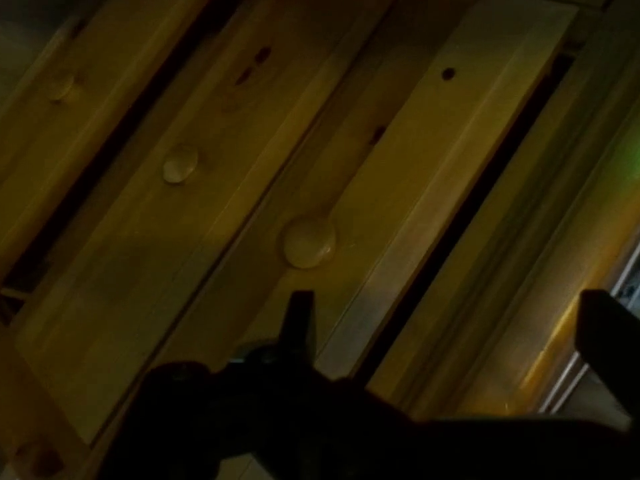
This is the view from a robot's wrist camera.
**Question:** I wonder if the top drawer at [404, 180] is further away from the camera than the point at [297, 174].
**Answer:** no

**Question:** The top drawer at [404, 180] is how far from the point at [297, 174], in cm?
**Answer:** 11.2 cm

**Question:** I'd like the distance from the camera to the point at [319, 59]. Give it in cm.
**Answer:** 50.3 cm

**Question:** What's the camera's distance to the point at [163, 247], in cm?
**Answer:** 50.2 cm

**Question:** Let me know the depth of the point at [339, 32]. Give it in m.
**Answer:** 0.502 m

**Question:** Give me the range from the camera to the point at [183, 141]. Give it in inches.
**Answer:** 21.6 in

